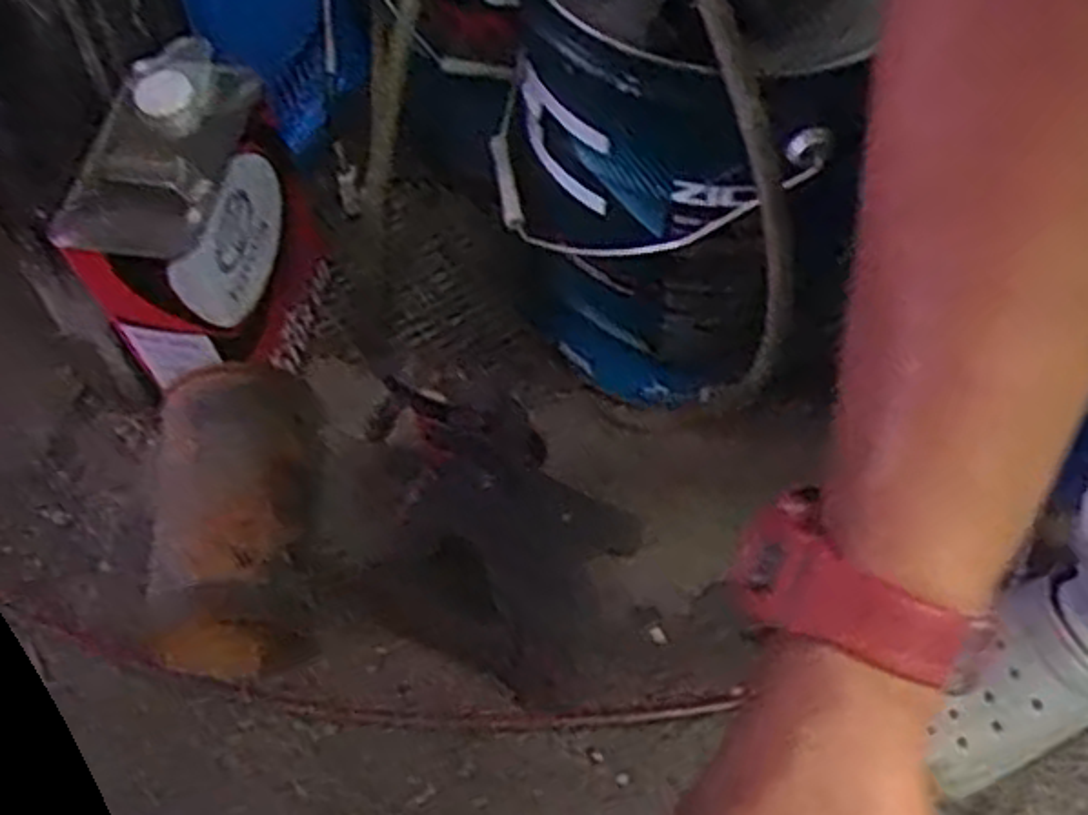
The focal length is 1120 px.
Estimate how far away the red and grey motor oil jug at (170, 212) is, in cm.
90.1
